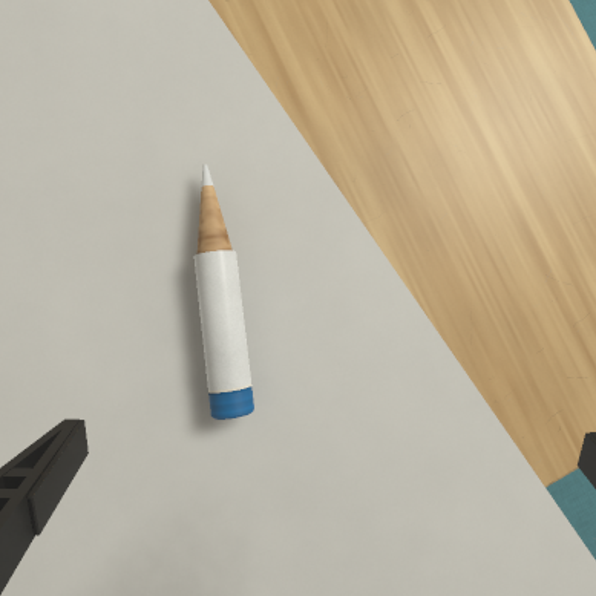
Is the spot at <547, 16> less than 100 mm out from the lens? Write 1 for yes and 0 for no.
0
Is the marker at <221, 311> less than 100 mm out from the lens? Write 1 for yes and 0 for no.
0
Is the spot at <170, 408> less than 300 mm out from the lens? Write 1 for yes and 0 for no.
1
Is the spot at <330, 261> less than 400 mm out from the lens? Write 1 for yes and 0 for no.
1
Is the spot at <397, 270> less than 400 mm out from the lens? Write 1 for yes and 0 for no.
1
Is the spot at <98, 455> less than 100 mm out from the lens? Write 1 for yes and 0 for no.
0
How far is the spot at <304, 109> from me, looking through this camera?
Around 230 mm.
